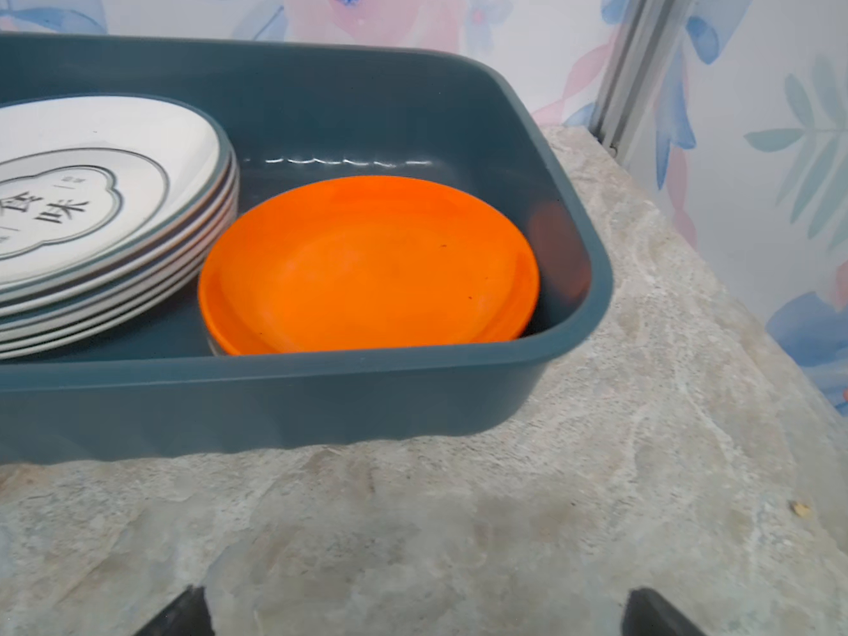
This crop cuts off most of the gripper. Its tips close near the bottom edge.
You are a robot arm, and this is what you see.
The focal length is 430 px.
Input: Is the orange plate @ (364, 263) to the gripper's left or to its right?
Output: left
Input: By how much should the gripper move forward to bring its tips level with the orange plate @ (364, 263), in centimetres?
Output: 16.2 centimetres
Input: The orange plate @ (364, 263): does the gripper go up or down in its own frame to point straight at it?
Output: up
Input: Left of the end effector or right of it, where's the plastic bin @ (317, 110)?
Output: left
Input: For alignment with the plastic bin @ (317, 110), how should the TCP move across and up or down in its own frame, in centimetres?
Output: 7.3 centimetres left and 10.4 centimetres up
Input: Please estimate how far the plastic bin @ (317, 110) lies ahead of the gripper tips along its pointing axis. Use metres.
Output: 0.272 metres
